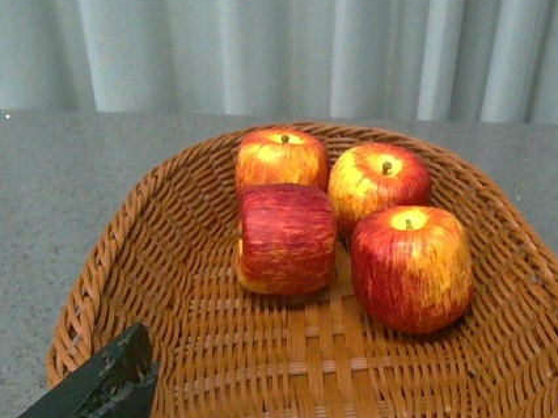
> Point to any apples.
(409,267)
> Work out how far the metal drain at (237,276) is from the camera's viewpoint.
I can't find the metal drain in this picture.
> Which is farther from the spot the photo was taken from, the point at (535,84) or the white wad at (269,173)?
This photo doesn't show any white wad.
